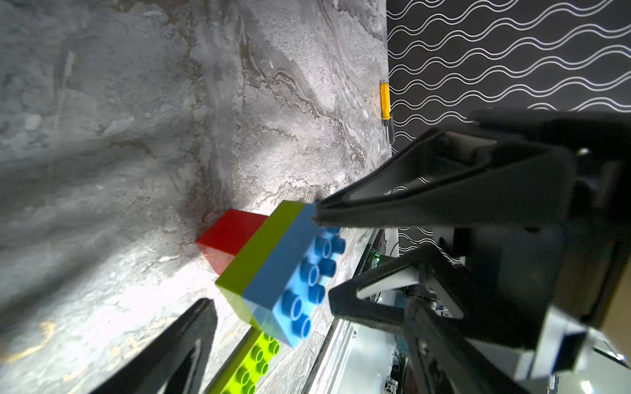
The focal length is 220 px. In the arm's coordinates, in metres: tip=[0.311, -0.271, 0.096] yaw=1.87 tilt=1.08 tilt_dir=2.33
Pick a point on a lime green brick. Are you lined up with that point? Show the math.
Lime green brick: at (248, 365)
Where the gripper would land if lowered vertically: (298, 306)
Gap right in the image ≈ 0.038 m (measured parallel to the ground, though from here the point appears left of the landing spot)
Gap up in the image ≈ -0.087 m
Image right, in the arm's axes = (cos(yaw), sin(yaw)) = (cos(1.87), sin(1.87)) = (-0.295, 0.956)
Image up, in the arm's axes = (-sin(yaw), cos(yaw)) = (-0.956, -0.295)
Move = gap right × image right + gap up × image up = 0.038 × (-0.295, 0.956) + (-0.087) × (-0.956, -0.295) = (0.072, 0.062) m
New position = tip + move = (0.311, -0.271) + (0.072, 0.062) = (0.383, -0.209) m
Distance to move = √(0.072² + 0.062²) = 0.095 m
Lined up (within 0.02 m)? 0.095 ≥ 0.02, so no
